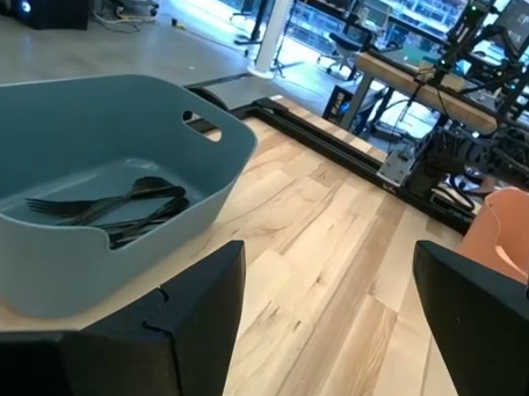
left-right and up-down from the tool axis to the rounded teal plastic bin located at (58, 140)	Left: 0.26 m, down: 0.03 m.
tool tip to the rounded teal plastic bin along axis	0.29 m.
